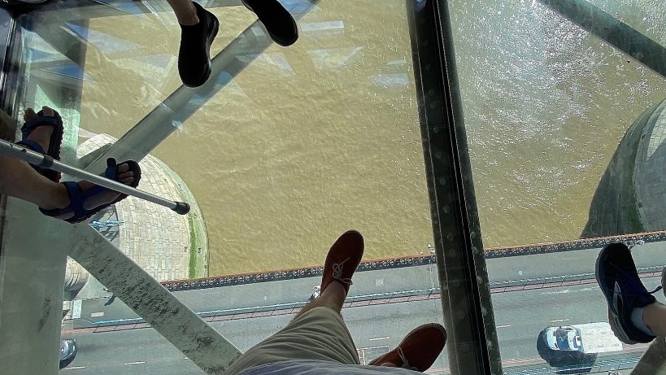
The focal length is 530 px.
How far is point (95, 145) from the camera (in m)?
1.58
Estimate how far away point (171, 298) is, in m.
1.41
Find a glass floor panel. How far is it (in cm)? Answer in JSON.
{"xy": [237, 180], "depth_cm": 156.8}
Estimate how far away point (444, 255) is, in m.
1.38
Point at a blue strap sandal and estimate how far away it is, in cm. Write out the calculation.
Location: (92, 192)
Edge pixels: (46, 215), (138, 166)
Size in the image = sqrt((138 - 46)^2 + (215 - 166)^2) = 104 px
Actual size: about 25.4 cm
Depth = focal length * actual size / size in the image = 530 * 25.4 / 104 = 129.4 cm
